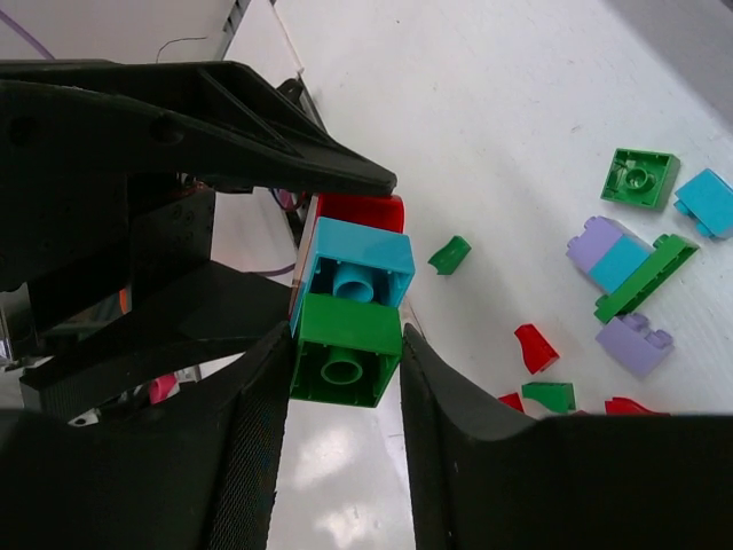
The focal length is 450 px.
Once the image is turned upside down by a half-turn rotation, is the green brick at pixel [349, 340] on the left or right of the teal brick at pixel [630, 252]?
right
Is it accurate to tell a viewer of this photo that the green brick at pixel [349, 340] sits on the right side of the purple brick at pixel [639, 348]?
no
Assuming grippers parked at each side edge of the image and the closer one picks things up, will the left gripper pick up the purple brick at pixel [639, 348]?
no
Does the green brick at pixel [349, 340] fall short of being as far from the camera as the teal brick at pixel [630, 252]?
yes
